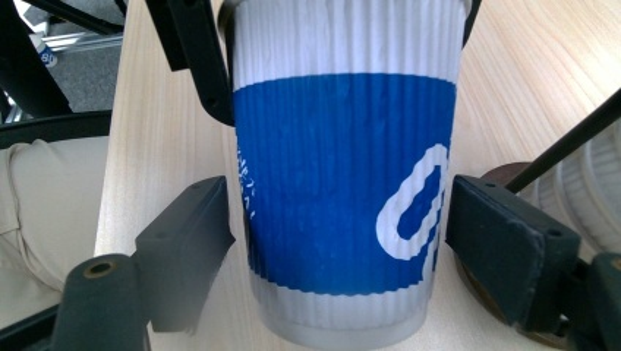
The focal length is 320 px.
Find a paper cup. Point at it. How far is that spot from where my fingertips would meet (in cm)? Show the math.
Where the fingertips would meet: at (335, 193), depth ≈ 11.2 cm
Paper cup: at (346, 65), depth ≈ 6.8 cm
Ahead = object depth − fingertip depth = 6.8 − 11.2 = -4.4 cm
Right of the fingertips ≈ -0.1 cm
Down from the fingertips ≈ -3.0 cm
Total distance = √(ahead² + right² + down²) = √((-4.4)² + (-0.1)² + (-3.0)²) = 5.3 cm
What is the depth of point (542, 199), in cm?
13.4
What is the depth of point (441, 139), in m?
0.080
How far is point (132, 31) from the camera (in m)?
0.278
